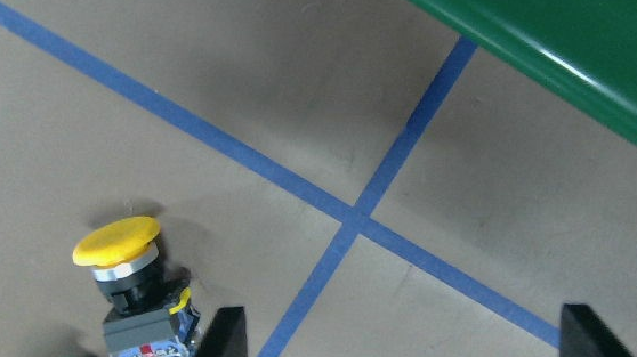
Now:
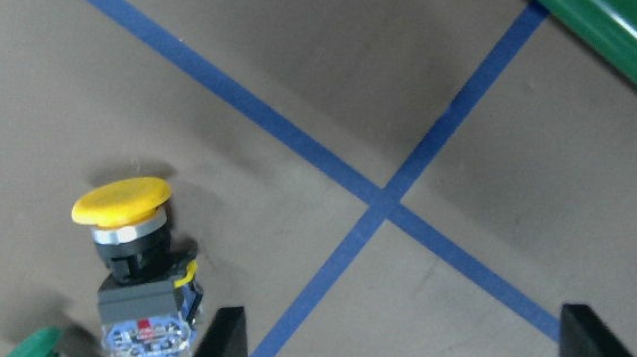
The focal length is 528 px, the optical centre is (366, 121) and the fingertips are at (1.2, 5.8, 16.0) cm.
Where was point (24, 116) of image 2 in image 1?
[24, 171]
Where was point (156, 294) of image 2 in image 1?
[155, 322]
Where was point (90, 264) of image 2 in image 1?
[94, 299]
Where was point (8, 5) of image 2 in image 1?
[0, 75]
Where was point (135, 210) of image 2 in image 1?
[128, 248]
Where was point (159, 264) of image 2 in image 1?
[154, 294]
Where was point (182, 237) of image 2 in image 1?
[175, 267]
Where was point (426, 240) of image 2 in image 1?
[398, 249]
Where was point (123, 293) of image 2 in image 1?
[125, 323]
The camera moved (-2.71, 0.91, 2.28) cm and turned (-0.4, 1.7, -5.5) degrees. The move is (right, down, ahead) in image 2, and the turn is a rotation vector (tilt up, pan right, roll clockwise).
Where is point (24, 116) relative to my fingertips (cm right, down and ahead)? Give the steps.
In image 1: (24, 171)
Lens distortion: small
Corrected for the turn = (24, 171) rotated by (0.4, -1.7, 5.5) degrees = (-2, 134)
Disparity in x = -2 - 24 = -26 px
Pixels from centre = -2 - 366 = -368 px
Depth = (focal length · move right - pixels from centre · move ahead) / disparity = (528 · (-2.71) - (-368) · 2.28) / (-26) = (-1430.88 - (-839.04)) / (-26) = -591.84 / (-26) = 22.8 cm
Right of the camera = (x - centre x) · depth / focal length = (24 - 366) · 22.8 / 528 = -14.8 cm
Down from the camera = (y - centre y) · depth / focal length = (116 - 121) · 22.8 / 528 = -0.2 cm
From the fingertips = (right, down, depth) - fingertips = (-14.8, -0.2, 22.8) - (1.2, 5.8, 16.0) = (-16.0, -6.0, 6.8) cm
Between the fingers? no
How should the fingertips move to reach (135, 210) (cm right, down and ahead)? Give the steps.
In image 1: (128, 248)
Lens distortion: small
Corrected for the turn = (128, 248) rotated by (0.4, -1.7, 5.5) degrees = (98, 221)
Disparity in x = 98 - 135 = -37 px
Pixels from centre = 98 - 366 = -268 px
Depth = (focal length · move right - pixels from centre · move ahead) / disparity = (528 · (-2.71) - (-268) · 2.28) / (-37) = (-1430.88 - (-611.04)) / (-37) = -819.84 / (-37) = 22.2 cm
Right of the camera = (x - centre x) · depth / focal length = (135 - 366) · 22.2 / 528 = -9.7 cm
Down from the camera = (y - centre y) · depth / focal length = (210 - 121) · 22.2 / 528 = 3.7 cm
From the fingertips = (right, down, depth) - fingertips = (-9.7, 3.7, 22.2) - (1.2, 5.8, 16.0) = (-10.9, -2.1, 6.2) cm
Between the fingers? no
